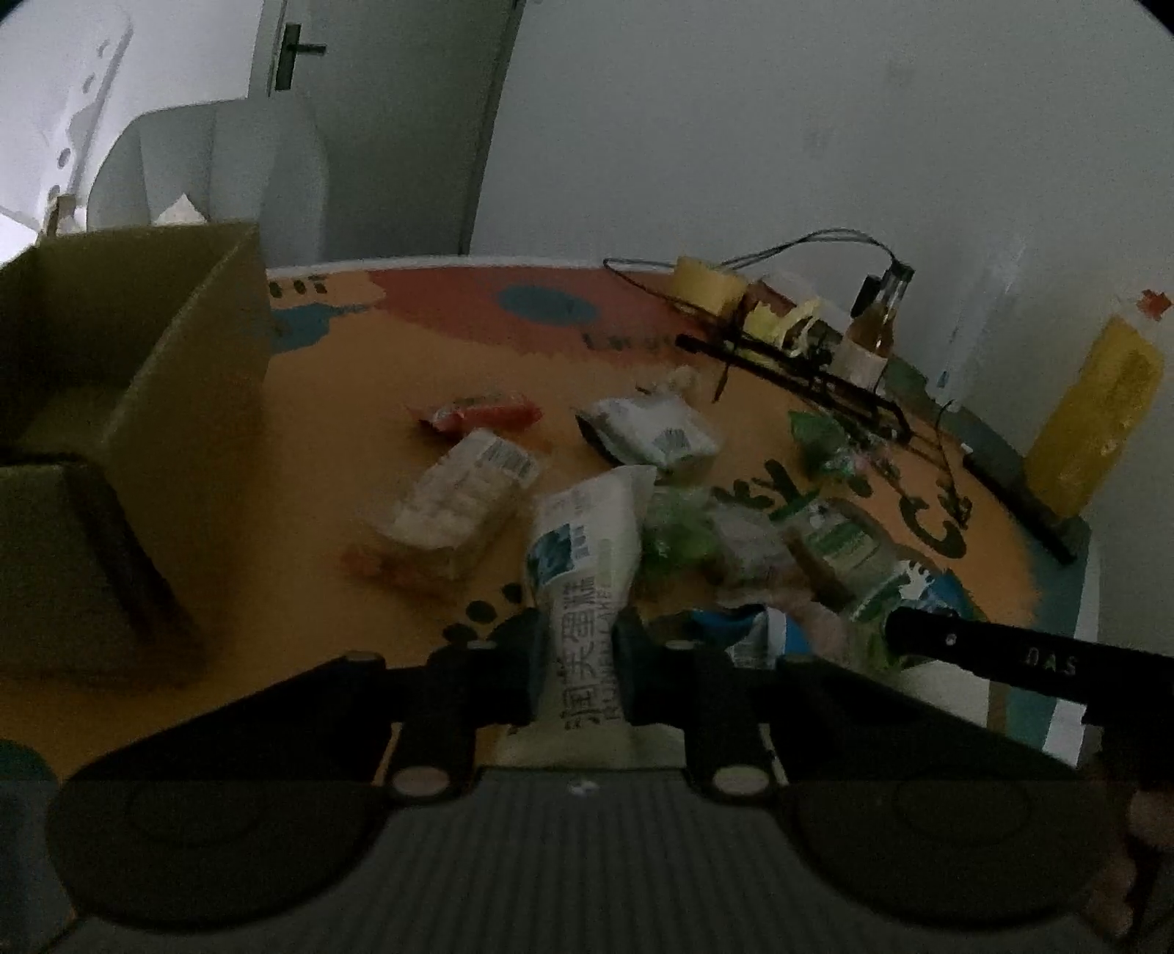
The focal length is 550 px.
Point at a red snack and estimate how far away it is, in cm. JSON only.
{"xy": [491, 412], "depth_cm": 27.8}
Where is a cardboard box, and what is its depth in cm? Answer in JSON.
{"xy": [136, 339], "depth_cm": 22.2}
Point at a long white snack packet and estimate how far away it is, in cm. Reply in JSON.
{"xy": [585, 538], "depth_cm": 16.5}
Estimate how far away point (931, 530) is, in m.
0.34
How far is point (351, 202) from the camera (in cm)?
158.5
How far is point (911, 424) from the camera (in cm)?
49.2
